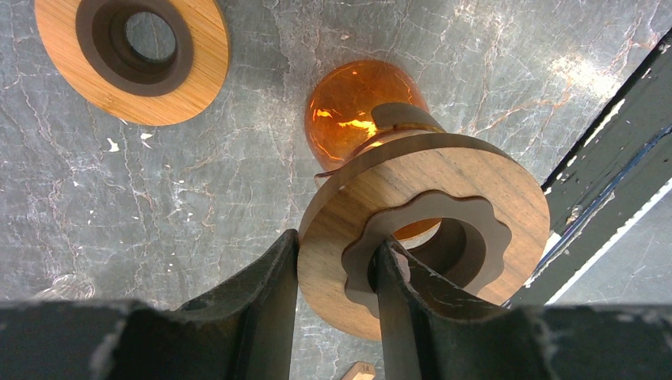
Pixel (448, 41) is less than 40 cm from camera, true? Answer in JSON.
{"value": true}
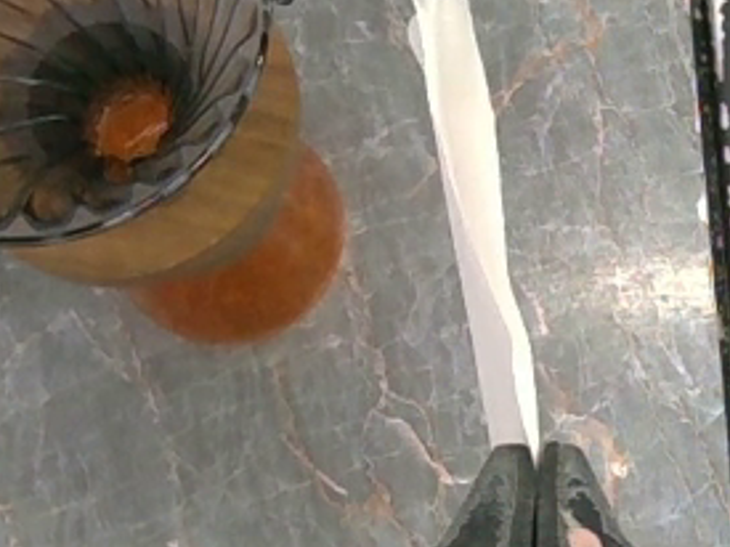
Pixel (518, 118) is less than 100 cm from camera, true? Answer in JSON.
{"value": true}
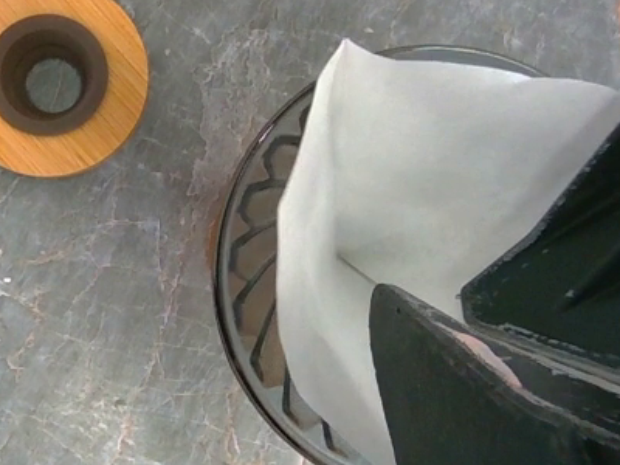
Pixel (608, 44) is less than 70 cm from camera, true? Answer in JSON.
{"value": true}
